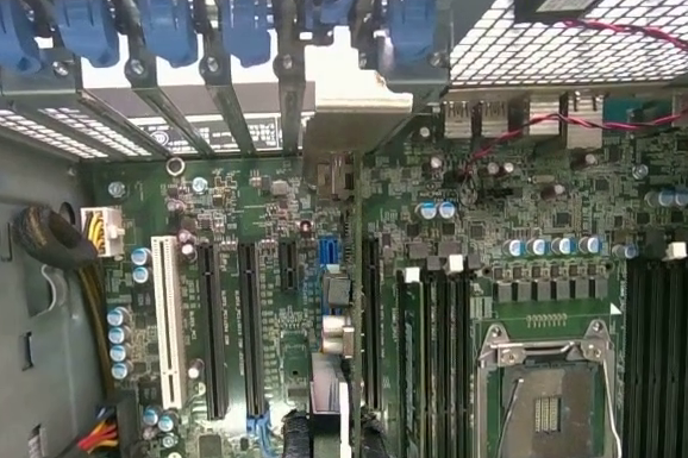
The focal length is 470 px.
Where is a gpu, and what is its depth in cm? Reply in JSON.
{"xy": [331, 405], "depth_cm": 13.4}
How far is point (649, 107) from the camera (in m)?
0.231
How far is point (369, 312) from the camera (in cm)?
24.1
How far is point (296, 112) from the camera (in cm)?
16.1
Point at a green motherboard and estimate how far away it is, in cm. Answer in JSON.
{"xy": [225, 208], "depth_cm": 23.7}
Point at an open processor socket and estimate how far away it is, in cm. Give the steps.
Location: (545, 405)
Edges: (476, 409), (611, 403)
Span in pixels = sqrt((611 - 476)**2 + (409 - 403)**2) = 135 px
Physical span ~ 7.4 cm
Distance from the camera = focal length * physical span / span in pixels = 470 * 7.4 / 135 = 25.8 cm
